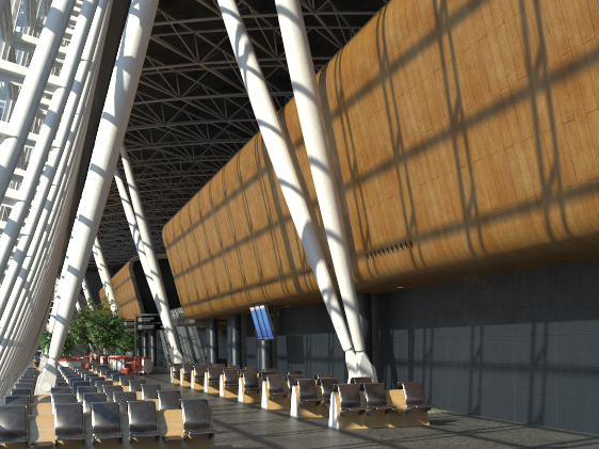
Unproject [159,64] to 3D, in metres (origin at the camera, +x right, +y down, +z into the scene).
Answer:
(-7.73, -8.67, 53.41)

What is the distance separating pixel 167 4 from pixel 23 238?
113ft

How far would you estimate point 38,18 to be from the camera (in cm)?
1438

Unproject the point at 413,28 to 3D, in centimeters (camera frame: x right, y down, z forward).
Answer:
(200, -341, 1732)

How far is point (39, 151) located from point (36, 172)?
0.62ft

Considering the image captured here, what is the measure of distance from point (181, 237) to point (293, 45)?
968 inches

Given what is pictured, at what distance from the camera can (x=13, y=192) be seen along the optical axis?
872cm

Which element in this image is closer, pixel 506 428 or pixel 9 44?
pixel 9 44

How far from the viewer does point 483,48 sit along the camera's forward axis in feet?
49.8

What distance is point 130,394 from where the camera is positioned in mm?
16852

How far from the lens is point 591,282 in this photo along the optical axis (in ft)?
54.1

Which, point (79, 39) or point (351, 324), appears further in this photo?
point (351, 324)

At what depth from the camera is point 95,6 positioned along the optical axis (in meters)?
9.11

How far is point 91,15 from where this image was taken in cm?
908

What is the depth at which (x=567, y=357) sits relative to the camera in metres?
17.1

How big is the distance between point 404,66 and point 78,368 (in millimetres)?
23393

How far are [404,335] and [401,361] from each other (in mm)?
730

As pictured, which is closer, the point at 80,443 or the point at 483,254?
the point at 80,443

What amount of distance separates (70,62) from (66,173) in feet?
26.7

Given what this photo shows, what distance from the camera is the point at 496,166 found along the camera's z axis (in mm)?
15559

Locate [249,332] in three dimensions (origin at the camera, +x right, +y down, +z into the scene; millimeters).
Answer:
(-2283, 4953, 43062)

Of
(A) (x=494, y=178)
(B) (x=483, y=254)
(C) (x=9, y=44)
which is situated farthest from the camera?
(B) (x=483, y=254)

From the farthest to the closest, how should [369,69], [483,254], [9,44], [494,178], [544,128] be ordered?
1. [369,69]
2. [483,254]
3. [494,178]
4. [544,128]
5. [9,44]
